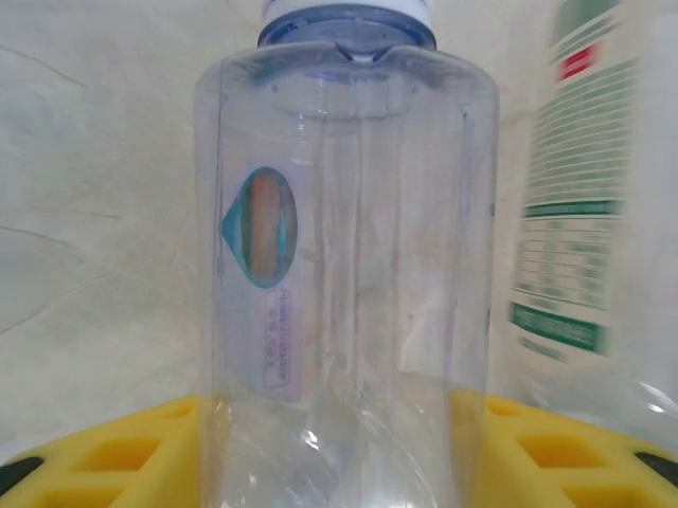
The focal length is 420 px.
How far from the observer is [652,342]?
100 mm

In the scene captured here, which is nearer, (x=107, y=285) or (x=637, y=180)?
(x=637, y=180)

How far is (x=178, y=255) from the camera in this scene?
143mm

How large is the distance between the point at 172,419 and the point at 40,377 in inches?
3.64

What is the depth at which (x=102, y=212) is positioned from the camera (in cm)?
14.0

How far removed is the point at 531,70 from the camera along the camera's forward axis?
160 millimetres

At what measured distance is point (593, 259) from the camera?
10.0 centimetres

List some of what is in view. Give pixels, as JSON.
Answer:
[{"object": "blue-capped bottle", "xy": [344, 266]}]

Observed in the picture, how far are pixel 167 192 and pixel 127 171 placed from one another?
0.015 meters

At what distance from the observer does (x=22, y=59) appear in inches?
5.44

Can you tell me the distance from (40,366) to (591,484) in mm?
155

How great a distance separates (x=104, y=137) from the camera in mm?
141

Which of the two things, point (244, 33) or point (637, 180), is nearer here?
point (637, 180)

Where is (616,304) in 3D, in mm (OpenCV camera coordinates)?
(69, 12, 100)

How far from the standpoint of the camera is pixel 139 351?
0.460 ft

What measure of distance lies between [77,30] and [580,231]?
16.9 centimetres

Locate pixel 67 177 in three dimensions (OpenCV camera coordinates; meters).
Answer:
(-0.090, -0.026, 0.139)
